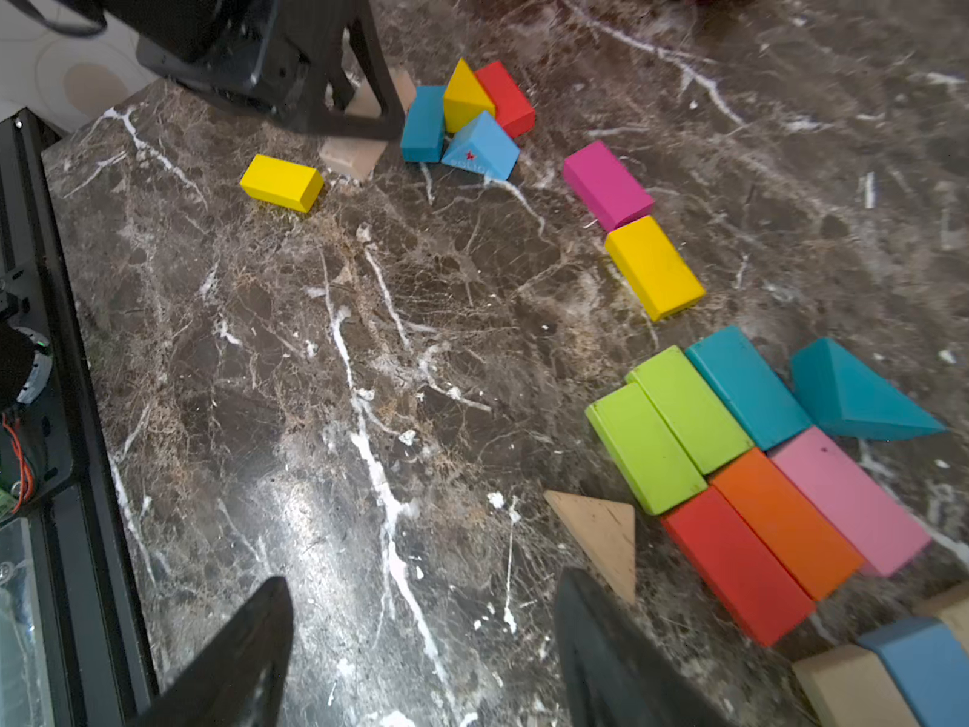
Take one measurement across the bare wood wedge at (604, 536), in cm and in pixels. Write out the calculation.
Real size ≈ 2.9 cm
Edge pixels: (584, 551), (635, 515)
Size in pixels = √((635 − 584)² + (551 − 515)²) = 62 px
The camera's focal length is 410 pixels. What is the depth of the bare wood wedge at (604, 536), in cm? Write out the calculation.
Depth = focal length × real size ÷ size in pixels = 410 × 2.9 ÷ 62 = 19.2 cm
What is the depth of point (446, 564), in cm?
22.8
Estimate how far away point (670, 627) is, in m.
0.20
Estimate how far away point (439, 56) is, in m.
0.36
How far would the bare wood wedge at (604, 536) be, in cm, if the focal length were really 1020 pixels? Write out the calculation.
Depth = focal length × real size ÷ size in pixels = 1020 × 2.9 ÷ 62 = 47.7 cm
